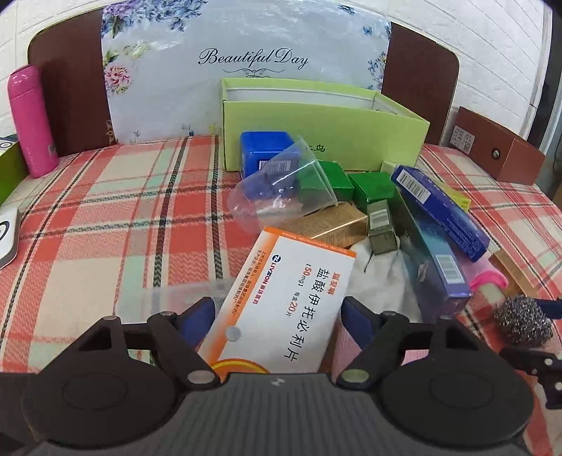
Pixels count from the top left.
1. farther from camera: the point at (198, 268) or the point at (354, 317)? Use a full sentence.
Comparing how far the point at (198, 268) and the point at (354, 317) are from the camera, the farther is the point at (198, 268).
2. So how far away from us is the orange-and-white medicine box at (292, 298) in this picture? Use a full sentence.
In camera coordinates, the orange-and-white medicine box at (292, 298) has a depth of 13.9 cm.
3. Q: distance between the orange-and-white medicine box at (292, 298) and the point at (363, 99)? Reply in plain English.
Straight-line distance, the orange-and-white medicine box at (292, 298) to the point at (363, 99): 42.2 cm.
